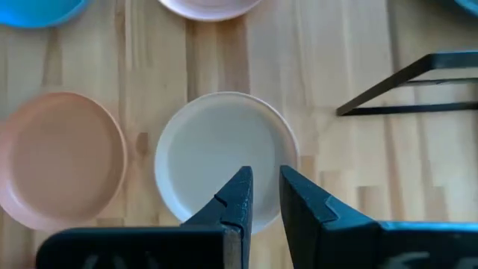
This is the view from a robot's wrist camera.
Which way is the peach-orange plate @ <63, 161> from the fingertips, left or right, and how far?
26.5 cm to the left

How far should the end effector advance along its axis to be level with the peach-orange plate @ <63, 161>?
roughly 20.7 cm

